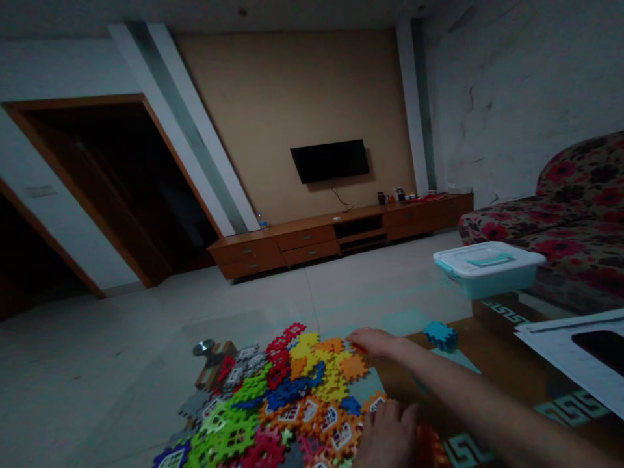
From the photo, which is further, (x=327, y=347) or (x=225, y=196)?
(x=225, y=196)

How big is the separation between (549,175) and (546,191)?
136 millimetres

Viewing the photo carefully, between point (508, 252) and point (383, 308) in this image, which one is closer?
point (508, 252)

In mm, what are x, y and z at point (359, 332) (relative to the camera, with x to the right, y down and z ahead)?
(115, 306, 479)

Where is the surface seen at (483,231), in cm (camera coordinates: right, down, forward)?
(92.5, -1.8, 97.5)

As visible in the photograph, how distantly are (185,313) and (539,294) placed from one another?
230.9cm

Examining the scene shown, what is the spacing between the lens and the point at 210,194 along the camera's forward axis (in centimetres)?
205.7

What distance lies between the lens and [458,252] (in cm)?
60.8

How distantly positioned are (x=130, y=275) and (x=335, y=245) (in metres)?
2.68

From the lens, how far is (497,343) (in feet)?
2.32

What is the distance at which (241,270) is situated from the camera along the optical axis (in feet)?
6.28

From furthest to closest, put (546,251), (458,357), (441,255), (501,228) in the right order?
(501,228), (546,251), (441,255), (458,357)

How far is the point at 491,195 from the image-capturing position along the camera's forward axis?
5.854 ft

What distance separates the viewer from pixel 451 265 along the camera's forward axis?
0.54 m

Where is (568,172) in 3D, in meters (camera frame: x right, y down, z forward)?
(1.493, -0.482, 0.966)

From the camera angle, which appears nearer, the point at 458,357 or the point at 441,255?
the point at 458,357

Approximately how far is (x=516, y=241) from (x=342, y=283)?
105.9 centimetres

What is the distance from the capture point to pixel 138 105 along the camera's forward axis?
2.49m

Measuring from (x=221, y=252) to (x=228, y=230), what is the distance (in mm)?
532

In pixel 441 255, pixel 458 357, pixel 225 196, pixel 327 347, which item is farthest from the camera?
pixel 225 196

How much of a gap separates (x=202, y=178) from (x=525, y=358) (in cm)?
245.0

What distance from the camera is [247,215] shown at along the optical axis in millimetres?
2165

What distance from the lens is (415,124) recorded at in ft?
6.37
